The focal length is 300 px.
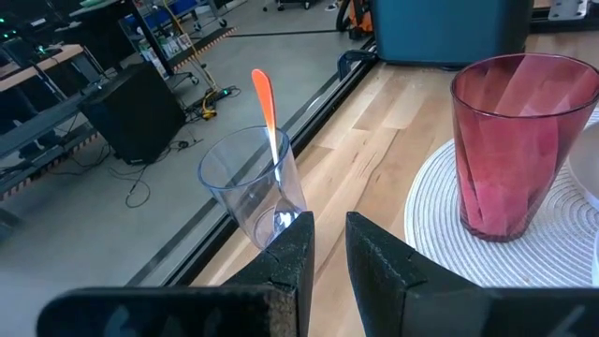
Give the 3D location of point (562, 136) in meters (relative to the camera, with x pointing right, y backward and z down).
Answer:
(0.168, -0.194, -0.023)

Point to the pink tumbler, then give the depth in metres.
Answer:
(519, 160), 0.211 metres

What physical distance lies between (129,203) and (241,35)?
309.8 centimetres

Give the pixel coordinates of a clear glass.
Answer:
(257,187)

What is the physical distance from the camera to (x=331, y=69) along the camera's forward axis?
2.702m

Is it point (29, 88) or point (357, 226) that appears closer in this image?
point (357, 226)

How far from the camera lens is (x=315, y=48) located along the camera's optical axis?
3.187 m

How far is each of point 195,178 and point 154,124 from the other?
65.2 cm

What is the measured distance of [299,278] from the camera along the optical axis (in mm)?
62

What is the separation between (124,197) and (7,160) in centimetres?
131.5

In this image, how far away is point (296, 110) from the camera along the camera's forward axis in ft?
7.677

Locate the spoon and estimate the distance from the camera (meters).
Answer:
[265, 103], 0.272 meters

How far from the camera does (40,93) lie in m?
2.510

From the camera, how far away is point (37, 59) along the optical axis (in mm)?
2106

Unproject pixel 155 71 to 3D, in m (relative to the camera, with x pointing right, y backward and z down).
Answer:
(-1.135, -2.334, -0.774)

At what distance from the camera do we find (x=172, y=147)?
2410 mm

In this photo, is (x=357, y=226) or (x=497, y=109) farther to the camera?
(x=497, y=109)

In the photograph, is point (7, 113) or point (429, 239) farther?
point (7, 113)

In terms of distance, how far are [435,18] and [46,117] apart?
2.741 metres

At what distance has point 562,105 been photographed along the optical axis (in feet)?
0.730
